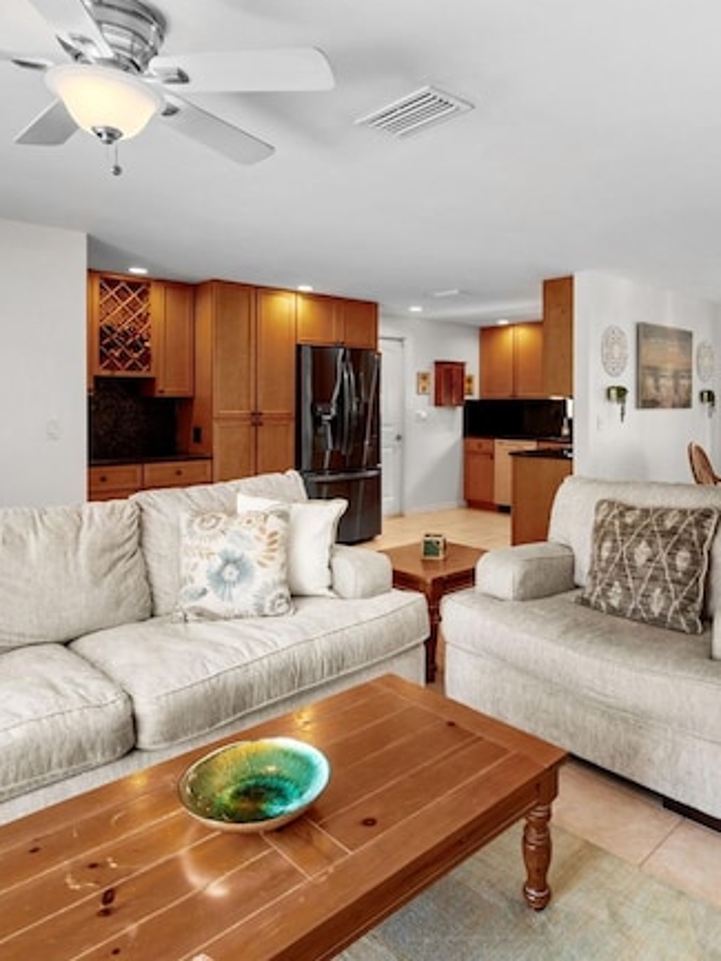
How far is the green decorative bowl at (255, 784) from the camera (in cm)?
139.1
